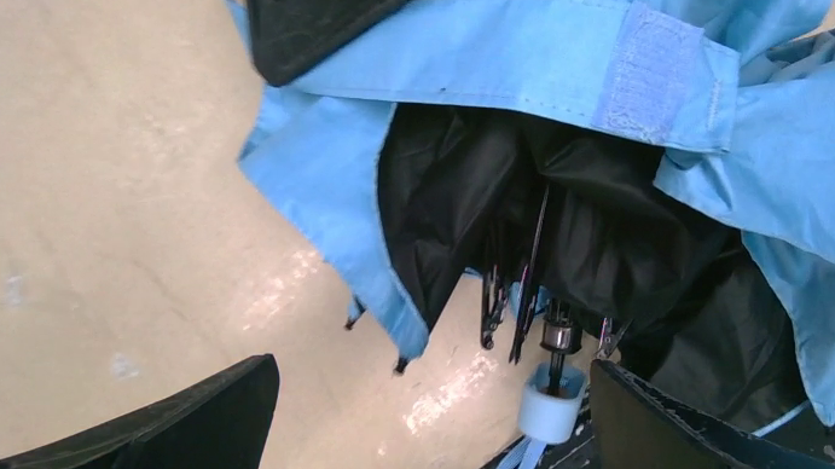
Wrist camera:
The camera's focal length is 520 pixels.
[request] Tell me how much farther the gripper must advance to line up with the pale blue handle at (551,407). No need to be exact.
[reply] 4 centimetres ahead.
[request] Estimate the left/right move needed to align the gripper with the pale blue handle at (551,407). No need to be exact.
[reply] Probably 5 centimetres right.
